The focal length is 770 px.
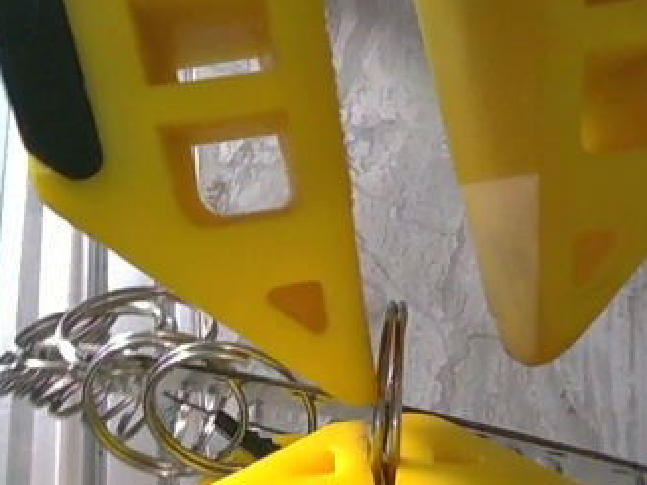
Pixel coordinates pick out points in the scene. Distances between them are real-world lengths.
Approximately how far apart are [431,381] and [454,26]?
11.47 inches

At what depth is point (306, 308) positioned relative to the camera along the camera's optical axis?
0.074 m

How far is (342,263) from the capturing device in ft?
0.236

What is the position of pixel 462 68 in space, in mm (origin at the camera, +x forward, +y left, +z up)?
(89, -17, 21)

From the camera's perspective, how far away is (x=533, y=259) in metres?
0.075

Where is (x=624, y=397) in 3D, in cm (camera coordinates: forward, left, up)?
(37.3, -14.7, -7.5)

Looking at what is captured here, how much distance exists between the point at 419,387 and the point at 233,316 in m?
0.301

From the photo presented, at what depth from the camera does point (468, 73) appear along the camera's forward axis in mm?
87

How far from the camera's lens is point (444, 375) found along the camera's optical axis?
36.7 cm

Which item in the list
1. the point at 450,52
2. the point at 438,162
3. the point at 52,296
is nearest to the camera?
the point at 450,52

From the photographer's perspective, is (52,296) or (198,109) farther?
(52,296)

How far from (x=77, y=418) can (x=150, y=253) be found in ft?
0.971

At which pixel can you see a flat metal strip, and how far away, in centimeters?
[628, 476], 36.0 centimeters

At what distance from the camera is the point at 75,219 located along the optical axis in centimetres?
6.7

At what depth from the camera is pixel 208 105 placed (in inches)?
2.55

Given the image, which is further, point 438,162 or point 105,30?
point 438,162

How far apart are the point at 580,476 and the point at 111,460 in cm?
20.9

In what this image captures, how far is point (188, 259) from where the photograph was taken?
0.070 metres
